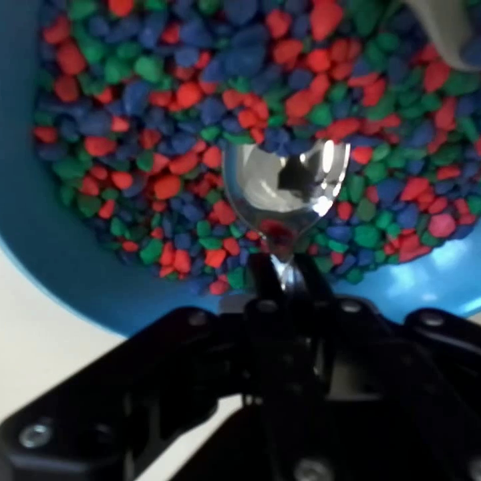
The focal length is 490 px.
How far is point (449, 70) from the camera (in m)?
0.125
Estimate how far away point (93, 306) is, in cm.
15.2
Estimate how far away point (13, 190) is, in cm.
12.1
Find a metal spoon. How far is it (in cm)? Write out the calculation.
Location: (282, 189)
Edge pixels: (285, 157), (292, 288)
Size in pixels = √((292 − 285)² + (288 − 157)²) = 131 px
True size ≈ 4.3 cm
Depth = focal length × true size ÷ size in pixels = 490 × 4.3 ÷ 131 = 16.1 cm
